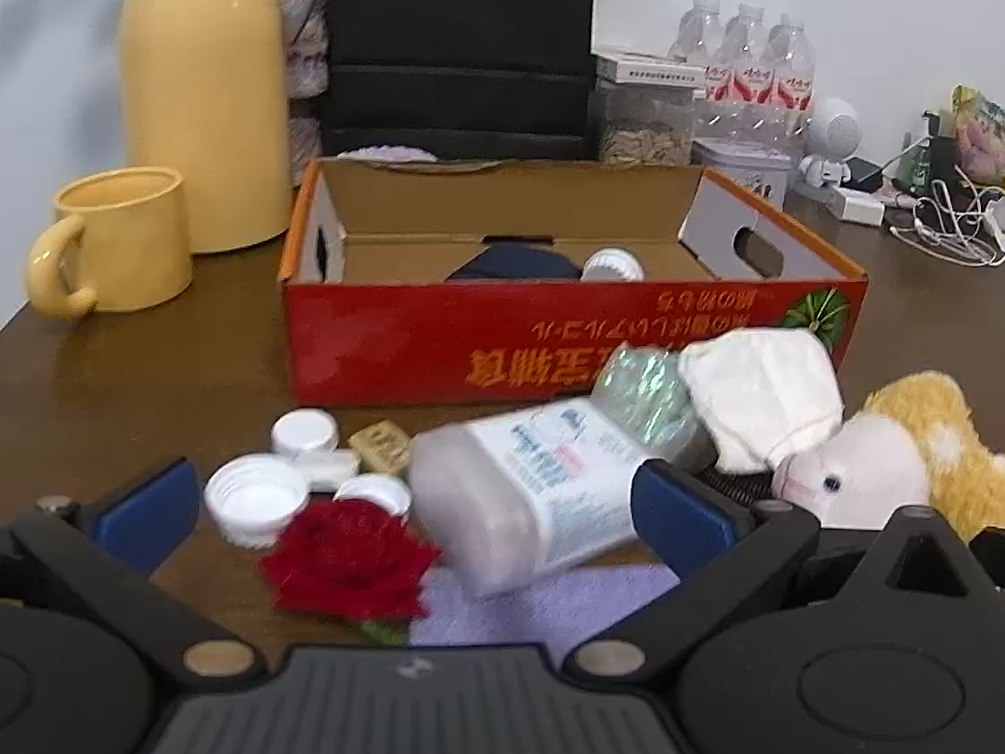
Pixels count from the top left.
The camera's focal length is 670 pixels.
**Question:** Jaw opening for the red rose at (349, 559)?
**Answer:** 50 millimeters.

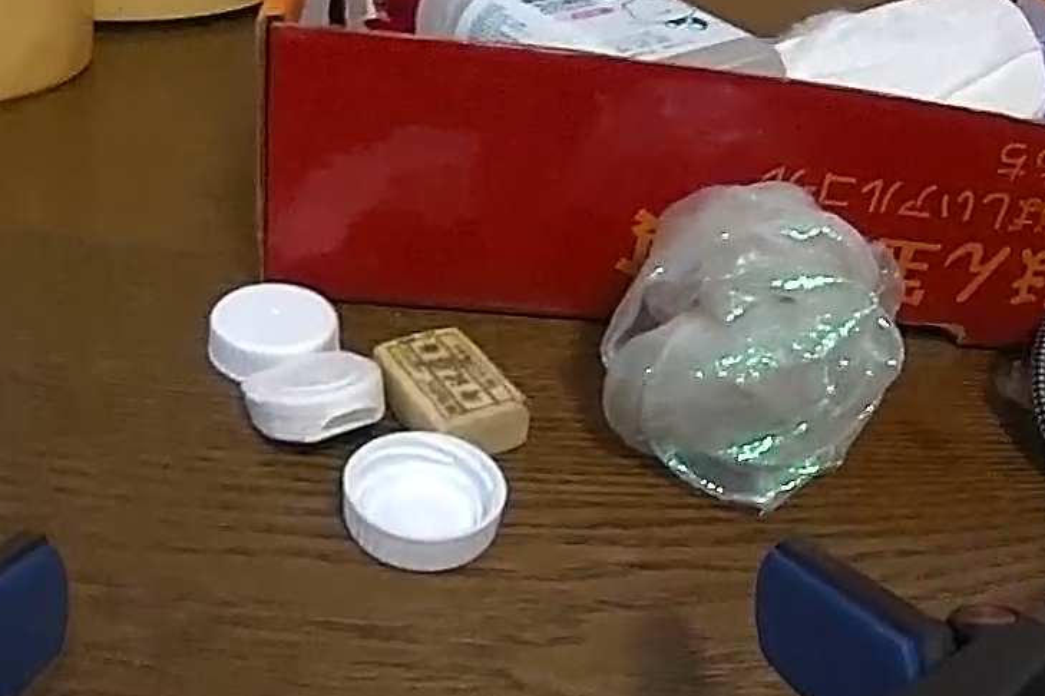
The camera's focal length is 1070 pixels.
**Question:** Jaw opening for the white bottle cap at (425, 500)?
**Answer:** 29 millimeters.

